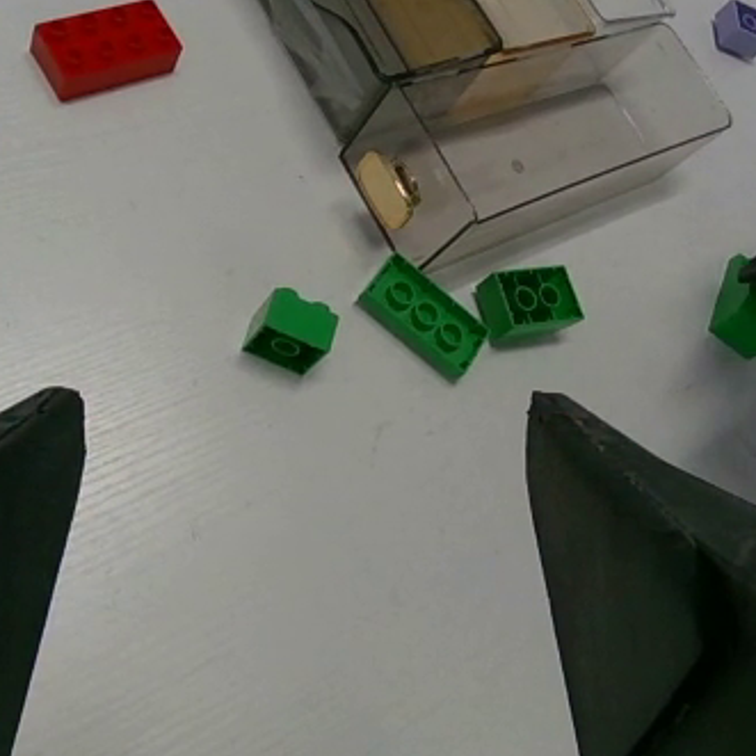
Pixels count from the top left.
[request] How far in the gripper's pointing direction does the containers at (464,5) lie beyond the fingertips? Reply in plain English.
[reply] 13.3 inches more.
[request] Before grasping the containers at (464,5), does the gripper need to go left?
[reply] No.
